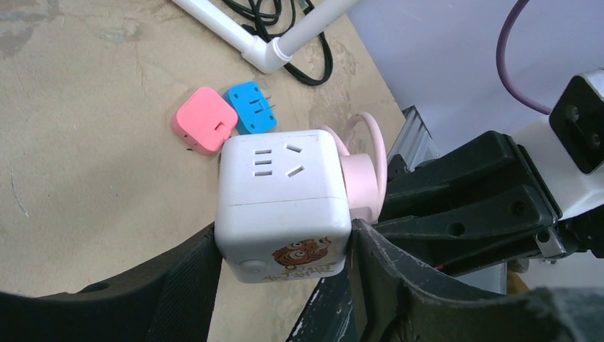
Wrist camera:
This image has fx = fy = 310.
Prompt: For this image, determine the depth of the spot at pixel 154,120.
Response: 30.7 centimeters

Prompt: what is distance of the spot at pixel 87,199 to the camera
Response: 25.0 centimeters

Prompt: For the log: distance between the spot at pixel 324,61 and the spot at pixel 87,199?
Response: 42.7 centimeters

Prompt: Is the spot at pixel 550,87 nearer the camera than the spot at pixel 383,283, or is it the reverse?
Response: the spot at pixel 383,283

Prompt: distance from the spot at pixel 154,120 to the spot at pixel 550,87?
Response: 70.9 centimeters

